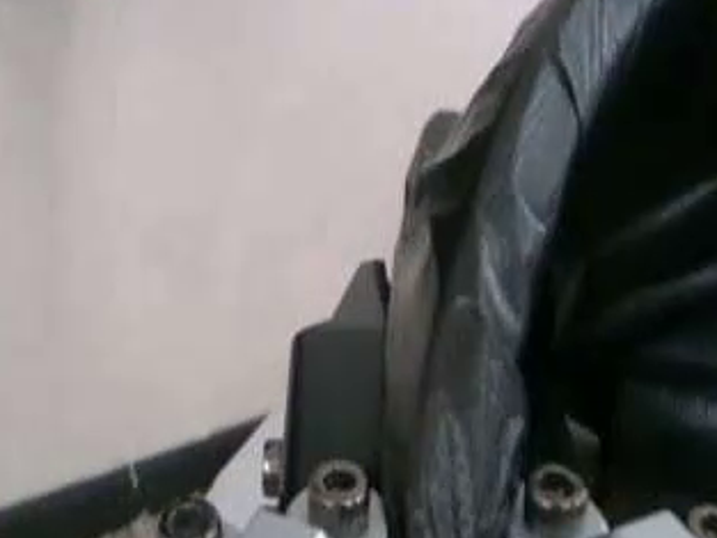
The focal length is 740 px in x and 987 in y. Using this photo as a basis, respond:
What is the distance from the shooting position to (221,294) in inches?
23.93

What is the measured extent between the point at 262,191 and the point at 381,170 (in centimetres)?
13.1

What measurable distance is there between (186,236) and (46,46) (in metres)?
0.159

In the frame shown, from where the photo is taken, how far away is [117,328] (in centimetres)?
55.2

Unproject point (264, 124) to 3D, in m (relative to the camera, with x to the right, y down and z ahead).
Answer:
(-0.071, -0.082, 0.566)

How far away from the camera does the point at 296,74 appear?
1.855 ft

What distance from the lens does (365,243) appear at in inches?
27.78

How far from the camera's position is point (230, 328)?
63.4 centimetres

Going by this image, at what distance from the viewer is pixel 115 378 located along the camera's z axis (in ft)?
1.876

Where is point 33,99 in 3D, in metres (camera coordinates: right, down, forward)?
(-0.194, -0.076, 0.439)

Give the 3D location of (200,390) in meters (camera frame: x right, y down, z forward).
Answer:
(-0.138, 0.080, 0.643)

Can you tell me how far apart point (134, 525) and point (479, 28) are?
454mm

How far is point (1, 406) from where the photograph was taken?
0.511 m

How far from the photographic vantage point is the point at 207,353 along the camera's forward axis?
627mm

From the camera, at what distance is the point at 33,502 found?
1.856 feet
